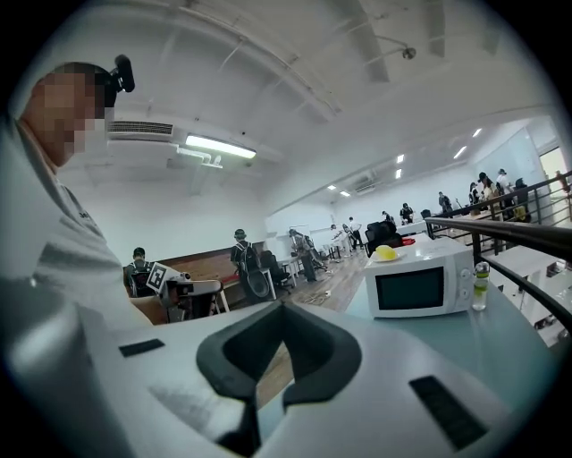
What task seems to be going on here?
It looks like a gripper is being used near a microwave on a table, perhaps to handle the items there, but the exact step isn't clear.
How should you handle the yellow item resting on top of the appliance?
Grip it gently and lift it straight up so it doesn't roll or slide off the top.
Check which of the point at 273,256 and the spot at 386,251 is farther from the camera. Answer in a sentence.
The point at 273,256 is more distant.
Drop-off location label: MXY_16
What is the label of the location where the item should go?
MXY_16
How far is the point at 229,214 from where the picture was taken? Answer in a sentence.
The point at 229,214 sits about 3.17 m away.
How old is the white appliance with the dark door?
Can't tell from the photo.
